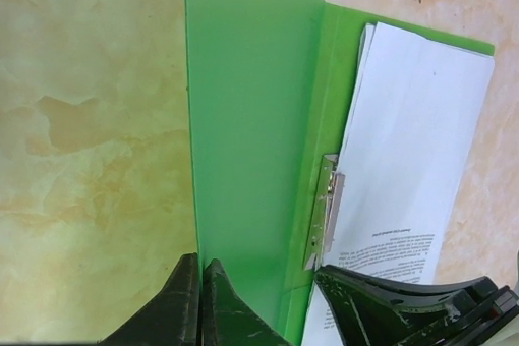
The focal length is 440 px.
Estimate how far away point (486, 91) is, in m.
0.462
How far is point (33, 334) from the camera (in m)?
0.253
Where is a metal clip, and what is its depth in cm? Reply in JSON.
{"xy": [331, 179], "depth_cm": 35.6}
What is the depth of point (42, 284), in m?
0.246
